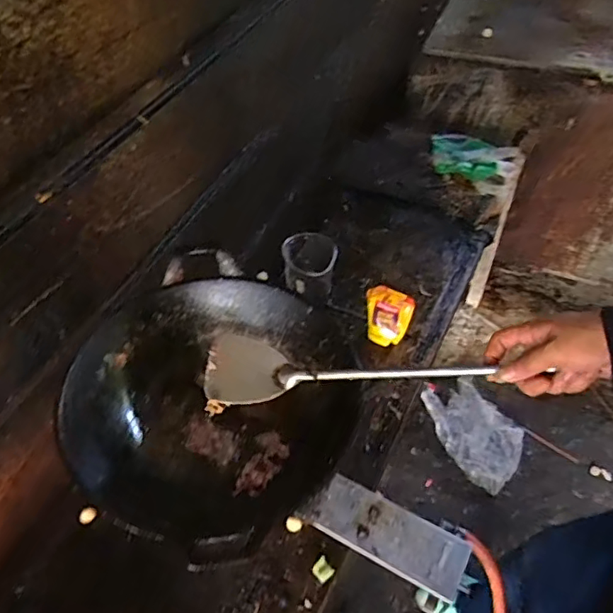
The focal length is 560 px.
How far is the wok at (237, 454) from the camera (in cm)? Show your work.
Edge pixels: (278, 287), (138, 535)
Real span ~ 39.9 cm
Span in the image = sqrt((278 - 138)**2 + (535 - 287)**2) = 285 px
Distance = focal length * real span / span in the image = 560 * 39.9 / 285 = 78.4 cm
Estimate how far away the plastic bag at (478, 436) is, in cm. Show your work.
Edge pixels: (426, 387), (514, 473)
Real span ~ 34.2 cm
Span in the image = sqrt((514 - 426)**2 + (473 - 387)**2) = 123 px
Distance = focal length * real span / span in the image = 560 * 34.2 / 123 = 155.7 cm
